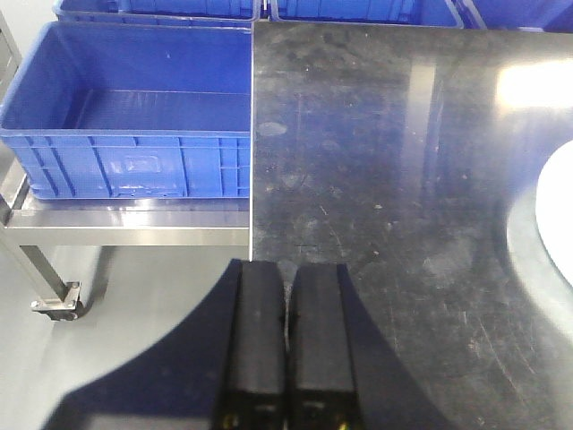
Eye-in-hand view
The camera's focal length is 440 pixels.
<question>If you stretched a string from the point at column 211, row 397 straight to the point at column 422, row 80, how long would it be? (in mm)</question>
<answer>roughly 428 millimeters</answer>
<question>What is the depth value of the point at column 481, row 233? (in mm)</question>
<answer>Looks like 321 millimeters.</answer>
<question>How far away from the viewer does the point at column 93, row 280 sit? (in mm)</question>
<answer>Depth: 1164 millimeters.</answer>
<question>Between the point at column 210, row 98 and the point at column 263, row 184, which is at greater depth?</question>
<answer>The point at column 210, row 98 is further away.</answer>
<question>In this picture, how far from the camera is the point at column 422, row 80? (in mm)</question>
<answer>Depth: 439 millimeters.</answer>
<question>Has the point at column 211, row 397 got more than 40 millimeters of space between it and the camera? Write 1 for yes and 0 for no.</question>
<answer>1</answer>
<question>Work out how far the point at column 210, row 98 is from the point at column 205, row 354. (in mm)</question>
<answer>Roughly 985 millimeters.</answer>
